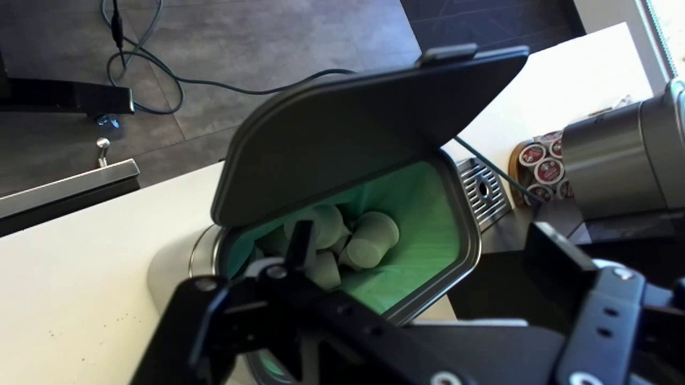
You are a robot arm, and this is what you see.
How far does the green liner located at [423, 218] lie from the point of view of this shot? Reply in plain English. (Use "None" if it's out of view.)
I'd say 39.1 centimeters.

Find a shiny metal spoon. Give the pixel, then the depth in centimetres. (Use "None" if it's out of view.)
None

